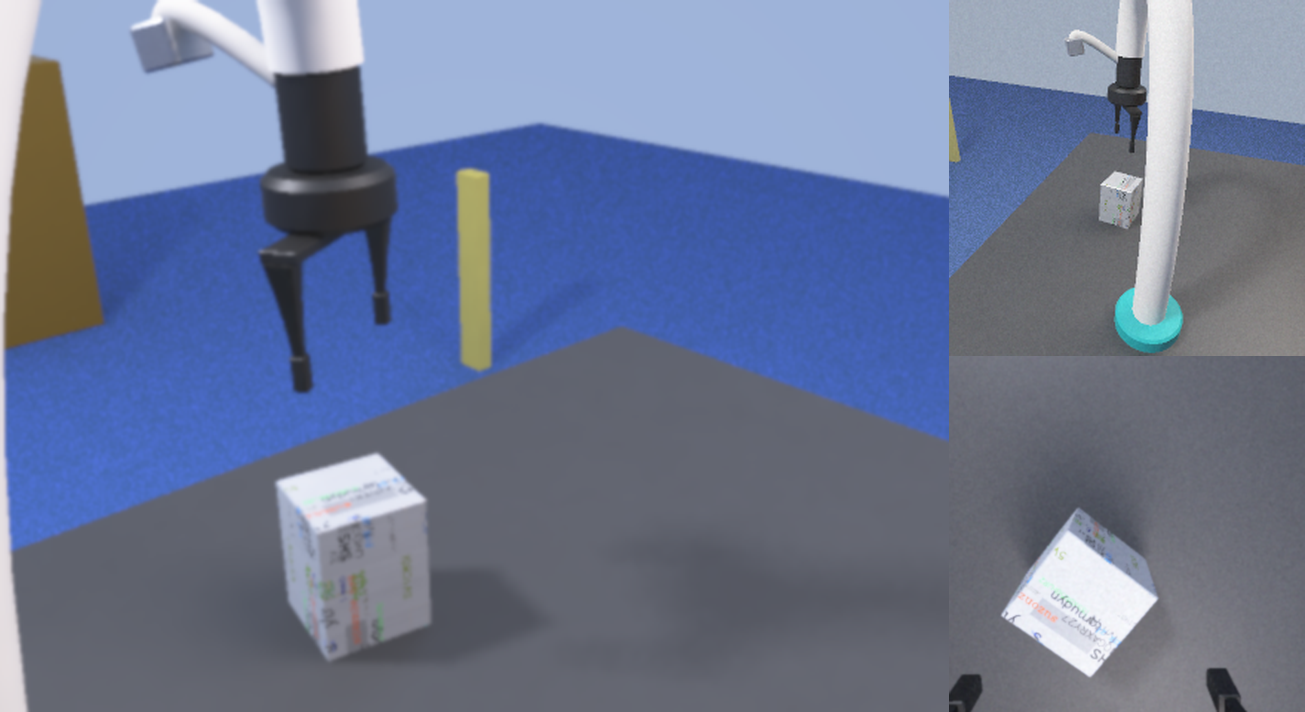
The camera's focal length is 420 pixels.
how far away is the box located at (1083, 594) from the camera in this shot Depth: 23.0 centimeters.
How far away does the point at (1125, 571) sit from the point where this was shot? Somewhere near 23.4 centimeters.
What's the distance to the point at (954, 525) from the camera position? I'd estimate 30.2 centimeters.
